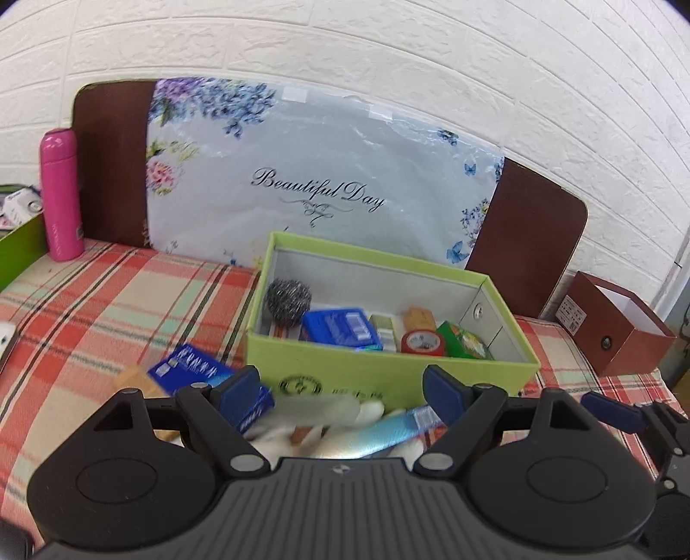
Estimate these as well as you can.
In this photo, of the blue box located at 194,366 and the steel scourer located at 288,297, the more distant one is the steel scourer.
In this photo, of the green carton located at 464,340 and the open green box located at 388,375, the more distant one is the green carton.
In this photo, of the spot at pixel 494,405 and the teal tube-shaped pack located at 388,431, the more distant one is the teal tube-shaped pack located at 388,431.
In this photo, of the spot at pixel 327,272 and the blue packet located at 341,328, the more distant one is the spot at pixel 327,272.
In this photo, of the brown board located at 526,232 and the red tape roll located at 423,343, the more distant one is the brown board.
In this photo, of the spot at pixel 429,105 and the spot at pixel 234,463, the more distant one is the spot at pixel 429,105.
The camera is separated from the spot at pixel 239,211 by 15.9 inches.
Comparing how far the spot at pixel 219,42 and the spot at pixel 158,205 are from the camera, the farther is the spot at pixel 158,205.
